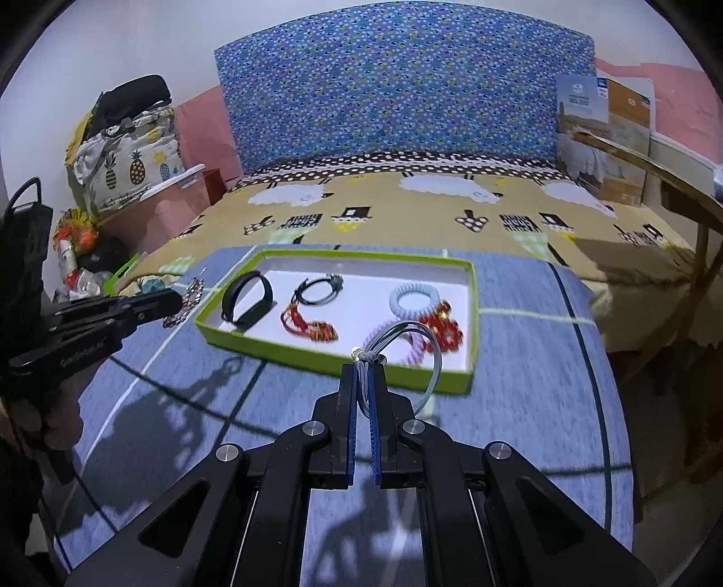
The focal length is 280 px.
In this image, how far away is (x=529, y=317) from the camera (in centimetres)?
25.5

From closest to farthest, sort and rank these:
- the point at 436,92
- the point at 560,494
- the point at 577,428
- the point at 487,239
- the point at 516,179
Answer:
the point at 560,494, the point at 577,428, the point at 487,239, the point at 516,179, the point at 436,92

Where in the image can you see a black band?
(248, 302)

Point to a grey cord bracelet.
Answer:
(406,342)

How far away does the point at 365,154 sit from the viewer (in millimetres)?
1216

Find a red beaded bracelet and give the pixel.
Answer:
[312, 327]

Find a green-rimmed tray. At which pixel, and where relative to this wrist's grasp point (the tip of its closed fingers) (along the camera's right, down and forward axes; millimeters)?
[316, 356], offset (-36, 7, 93)

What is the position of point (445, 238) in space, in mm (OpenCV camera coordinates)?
(177, -133, 545)

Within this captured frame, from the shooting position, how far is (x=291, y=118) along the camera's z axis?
3.748 feet

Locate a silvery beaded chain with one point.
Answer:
(187, 300)

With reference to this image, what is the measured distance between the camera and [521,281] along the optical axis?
299 millimetres

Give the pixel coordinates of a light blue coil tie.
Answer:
[414,296]

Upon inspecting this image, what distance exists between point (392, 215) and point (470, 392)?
1.803 ft

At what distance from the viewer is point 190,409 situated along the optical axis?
21.4 centimetres

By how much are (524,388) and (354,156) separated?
1.301 m

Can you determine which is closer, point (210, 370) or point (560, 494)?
point (560, 494)

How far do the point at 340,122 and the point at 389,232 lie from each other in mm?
910

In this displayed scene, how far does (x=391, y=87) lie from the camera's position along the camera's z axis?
984mm

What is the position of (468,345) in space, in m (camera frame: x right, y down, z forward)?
(0.097, 0.037, 0.231)

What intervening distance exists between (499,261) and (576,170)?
105.5 cm

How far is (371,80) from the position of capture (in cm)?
97.0

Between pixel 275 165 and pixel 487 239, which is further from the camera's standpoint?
pixel 275 165

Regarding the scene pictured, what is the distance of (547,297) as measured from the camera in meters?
0.272
